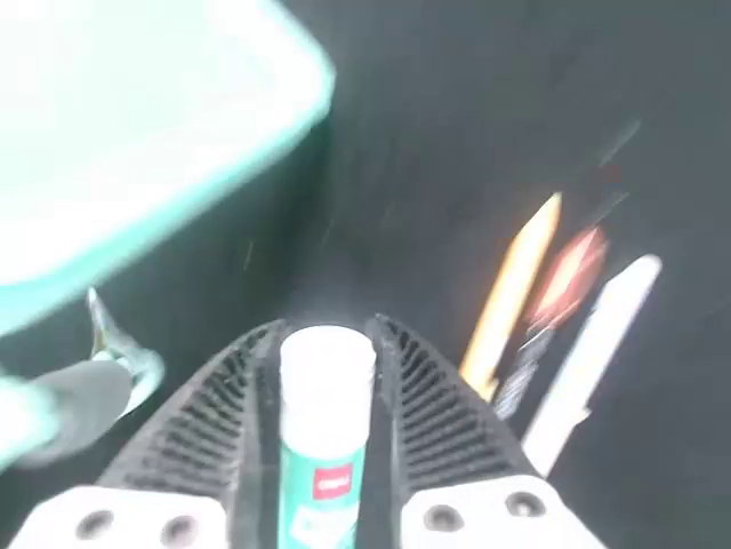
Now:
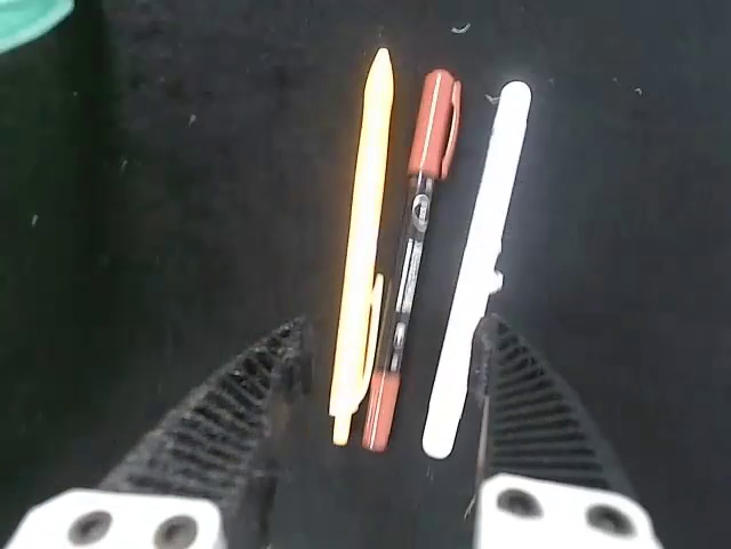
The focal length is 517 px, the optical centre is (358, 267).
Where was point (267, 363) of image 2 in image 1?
on the gripper
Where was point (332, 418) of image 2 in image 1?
hidden
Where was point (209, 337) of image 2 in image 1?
hidden
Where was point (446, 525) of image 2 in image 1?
out of view
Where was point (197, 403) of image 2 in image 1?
on the gripper
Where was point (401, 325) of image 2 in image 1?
hidden
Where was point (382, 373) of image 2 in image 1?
hidden
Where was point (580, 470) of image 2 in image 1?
on the gripper
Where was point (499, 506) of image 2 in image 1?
on the gripper
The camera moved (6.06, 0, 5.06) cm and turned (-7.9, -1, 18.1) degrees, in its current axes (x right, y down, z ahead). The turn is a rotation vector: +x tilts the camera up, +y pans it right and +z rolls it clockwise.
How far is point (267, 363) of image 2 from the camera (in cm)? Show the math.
In image 1: it moves with the camera, so can't triangulate
Depth ~ 11.0 cm
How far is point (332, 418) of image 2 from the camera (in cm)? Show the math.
In image 1: hidden, so can't triangulate
Depth ~ 19.2 cm
